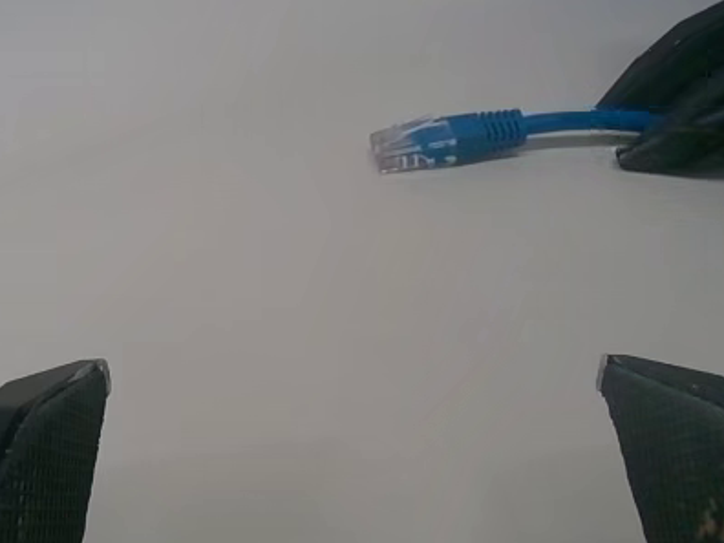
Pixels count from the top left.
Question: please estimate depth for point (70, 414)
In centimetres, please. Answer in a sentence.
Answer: Measured from the camera, point (70, 414) is 8.3 cm away.

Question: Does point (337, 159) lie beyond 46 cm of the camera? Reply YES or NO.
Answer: NO

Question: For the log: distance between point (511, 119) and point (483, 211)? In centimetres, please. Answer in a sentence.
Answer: distance from point (511, 119) to point (483, 211) is roughly 3.1 cm

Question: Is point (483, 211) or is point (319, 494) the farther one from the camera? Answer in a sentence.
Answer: Measured from the camera, the farther of point (483, 211) and point (319, 494) is point (483, 211).

